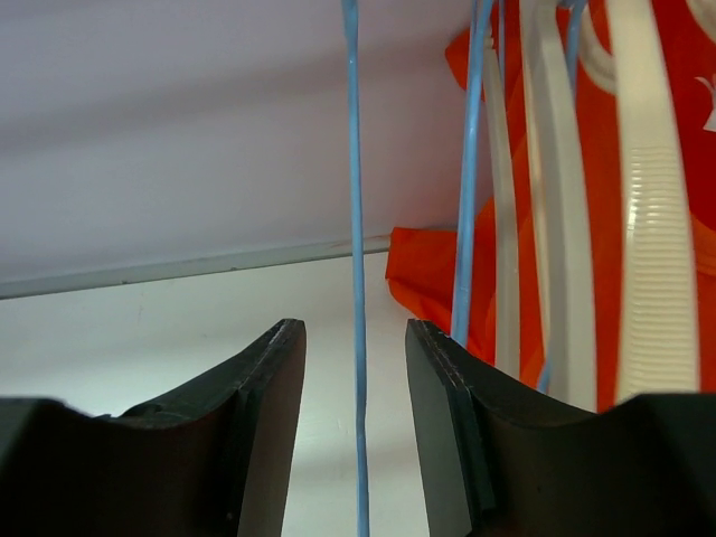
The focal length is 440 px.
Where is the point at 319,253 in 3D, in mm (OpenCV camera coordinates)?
(-49, -19, 633)

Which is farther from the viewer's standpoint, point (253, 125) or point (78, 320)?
point (78, 320)

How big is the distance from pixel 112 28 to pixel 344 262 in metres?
0.373

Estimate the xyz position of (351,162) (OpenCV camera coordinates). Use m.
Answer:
(-0.002, -0.118, 0.500)

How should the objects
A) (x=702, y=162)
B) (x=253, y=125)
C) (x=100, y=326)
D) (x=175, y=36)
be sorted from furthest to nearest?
1. (x=100, y=326)
2. (x=253, y=125)
3. (x=175, y=36)
4. (x=702, y=162)

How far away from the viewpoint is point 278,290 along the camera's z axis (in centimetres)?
60.1

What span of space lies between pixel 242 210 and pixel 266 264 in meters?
0.096

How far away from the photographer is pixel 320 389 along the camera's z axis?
531mm

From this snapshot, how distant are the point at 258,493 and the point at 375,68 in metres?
0.395

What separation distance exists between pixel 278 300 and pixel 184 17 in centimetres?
34.9

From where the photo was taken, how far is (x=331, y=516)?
464 mm

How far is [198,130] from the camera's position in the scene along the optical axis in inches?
17.40

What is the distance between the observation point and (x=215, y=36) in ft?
1.179

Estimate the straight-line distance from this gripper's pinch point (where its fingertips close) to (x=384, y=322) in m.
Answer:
0.426

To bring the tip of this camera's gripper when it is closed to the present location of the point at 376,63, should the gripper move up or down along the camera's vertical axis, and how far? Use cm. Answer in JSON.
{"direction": "up", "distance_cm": 20.6}

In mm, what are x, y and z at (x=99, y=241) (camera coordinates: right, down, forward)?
(-338, -34, 580)

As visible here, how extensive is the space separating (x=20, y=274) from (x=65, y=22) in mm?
434

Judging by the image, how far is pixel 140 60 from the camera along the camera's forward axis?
0.369 m

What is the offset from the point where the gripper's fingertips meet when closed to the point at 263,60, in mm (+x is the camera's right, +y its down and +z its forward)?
(-79, -201, 235)

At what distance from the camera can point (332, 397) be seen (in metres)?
0.526

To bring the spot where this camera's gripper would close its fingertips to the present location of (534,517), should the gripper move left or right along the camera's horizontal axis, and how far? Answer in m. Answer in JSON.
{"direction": "right", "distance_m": 0.020}

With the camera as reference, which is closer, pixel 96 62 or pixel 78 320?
pixel 96 62

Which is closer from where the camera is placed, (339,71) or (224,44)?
(224,44)

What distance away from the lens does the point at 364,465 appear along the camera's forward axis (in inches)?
19.14

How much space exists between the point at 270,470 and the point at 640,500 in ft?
0.249

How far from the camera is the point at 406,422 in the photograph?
0.507m

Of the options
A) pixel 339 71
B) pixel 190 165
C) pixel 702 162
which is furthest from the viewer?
pixel 190 165
